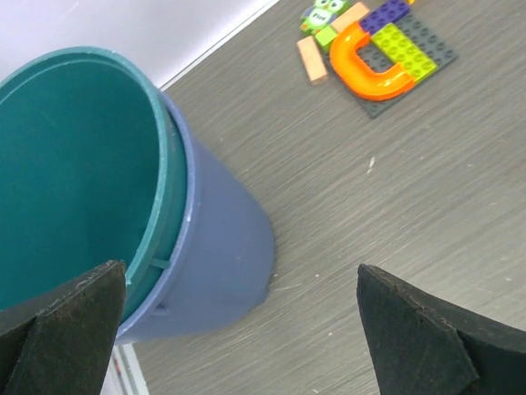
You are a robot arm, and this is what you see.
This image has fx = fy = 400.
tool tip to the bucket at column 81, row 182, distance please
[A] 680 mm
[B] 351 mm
B

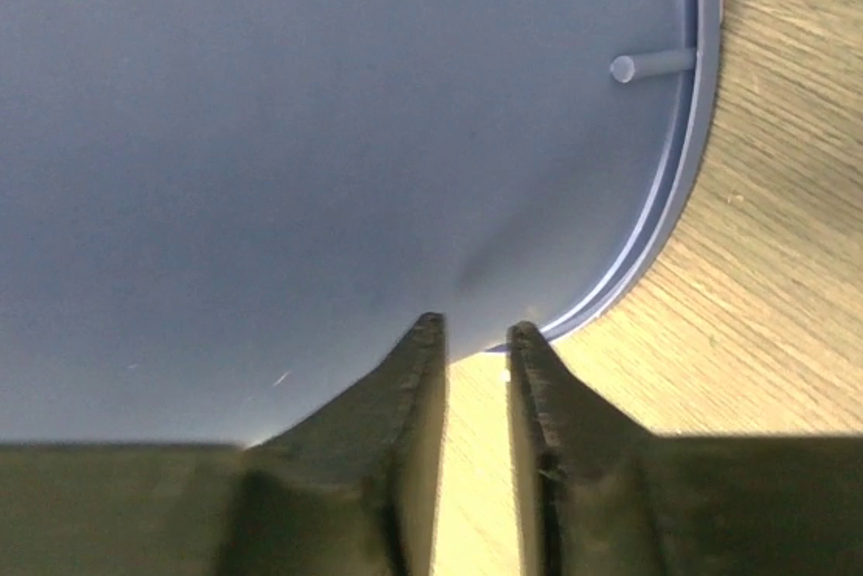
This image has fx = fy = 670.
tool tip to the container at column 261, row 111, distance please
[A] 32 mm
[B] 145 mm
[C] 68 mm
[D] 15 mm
C

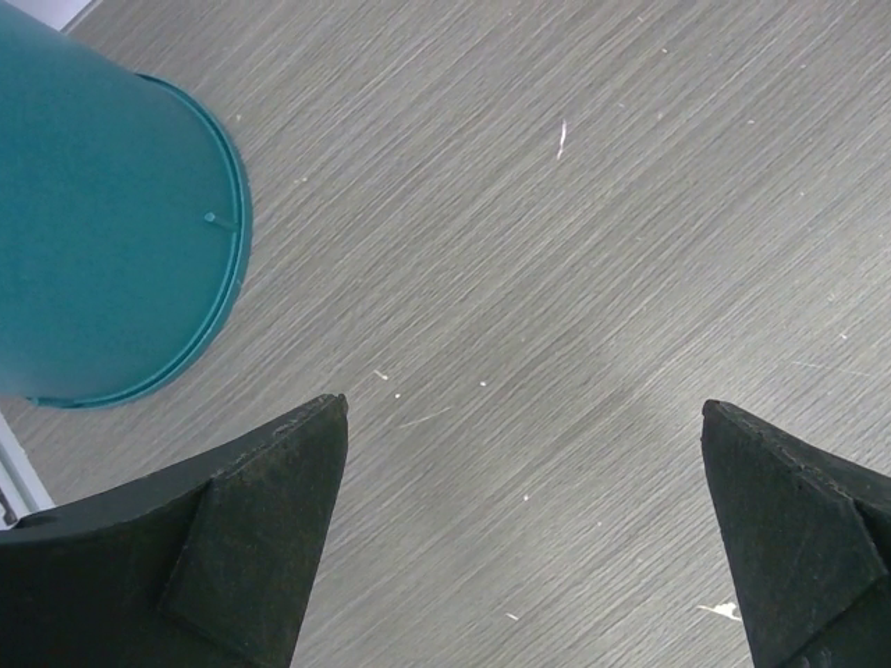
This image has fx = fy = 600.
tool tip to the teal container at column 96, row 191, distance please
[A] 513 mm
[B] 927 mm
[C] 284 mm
C

